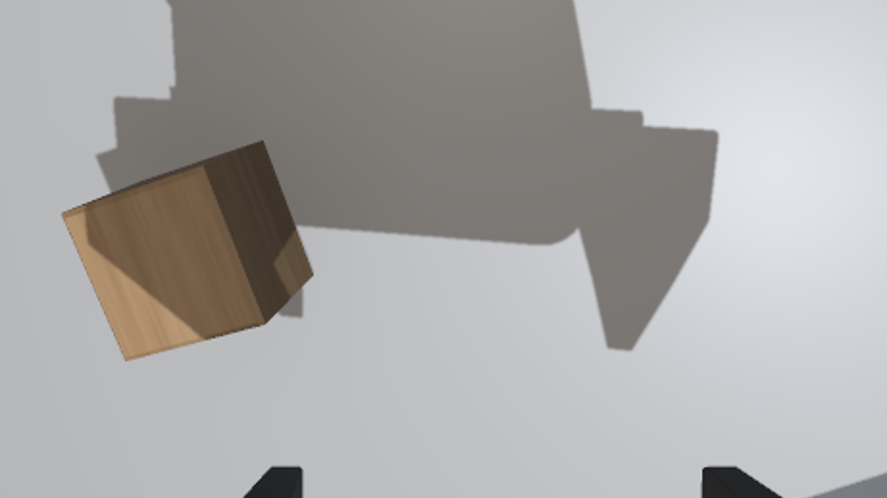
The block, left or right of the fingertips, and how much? 67 millimetres left
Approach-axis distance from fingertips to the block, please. Roughly 32 millimetres
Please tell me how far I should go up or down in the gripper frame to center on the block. 41 millimetres up
